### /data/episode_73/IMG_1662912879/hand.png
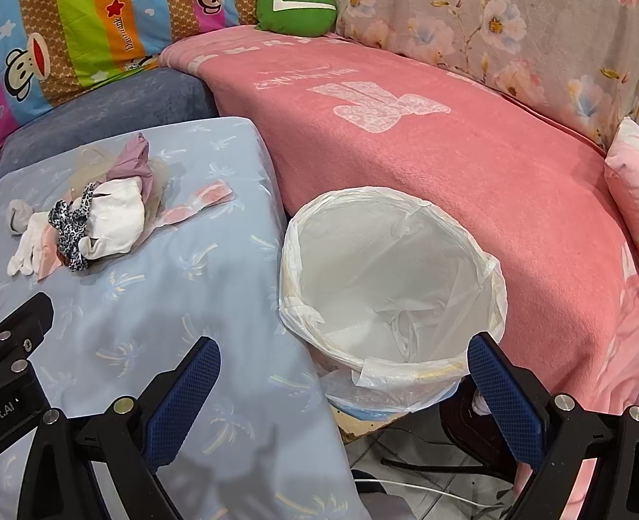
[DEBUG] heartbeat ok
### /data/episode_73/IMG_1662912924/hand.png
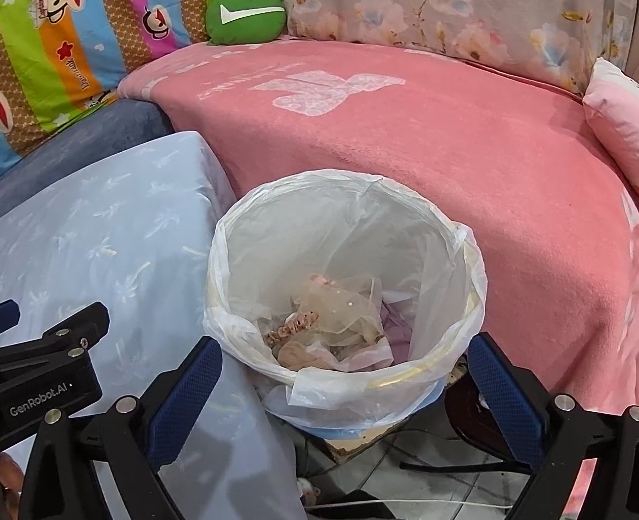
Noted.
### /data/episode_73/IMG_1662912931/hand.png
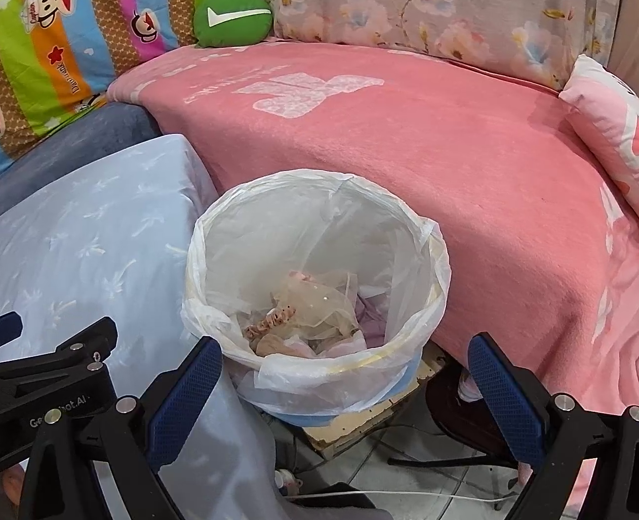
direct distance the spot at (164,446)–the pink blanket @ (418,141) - 16.1 inches.
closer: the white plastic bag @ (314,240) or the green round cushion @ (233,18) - The white plastic bag.
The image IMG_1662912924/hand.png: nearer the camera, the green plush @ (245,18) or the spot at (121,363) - The spot at (121,363).
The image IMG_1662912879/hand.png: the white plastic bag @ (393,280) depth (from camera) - 18.6 inches.
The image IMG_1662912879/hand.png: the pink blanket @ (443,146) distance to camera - 17.7 inches.
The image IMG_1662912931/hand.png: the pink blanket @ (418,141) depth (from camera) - 14.6 inches.
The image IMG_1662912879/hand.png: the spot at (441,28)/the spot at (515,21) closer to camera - The spot at (515,21).
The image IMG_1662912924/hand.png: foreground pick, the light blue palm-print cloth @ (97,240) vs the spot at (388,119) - The light blue palm-print cloth @ (97,240).
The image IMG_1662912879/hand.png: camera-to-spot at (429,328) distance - 17.2 inches.
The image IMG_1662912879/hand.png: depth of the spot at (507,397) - 2.8 inches.
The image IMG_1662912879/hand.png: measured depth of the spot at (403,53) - 36.3 inches.
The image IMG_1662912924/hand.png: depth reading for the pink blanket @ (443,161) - 12.7 inches.
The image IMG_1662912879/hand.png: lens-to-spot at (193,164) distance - 17.1 inches.
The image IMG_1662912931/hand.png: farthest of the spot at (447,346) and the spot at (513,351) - The spot at (447,346).
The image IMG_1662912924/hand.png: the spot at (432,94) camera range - 18.8 inches.
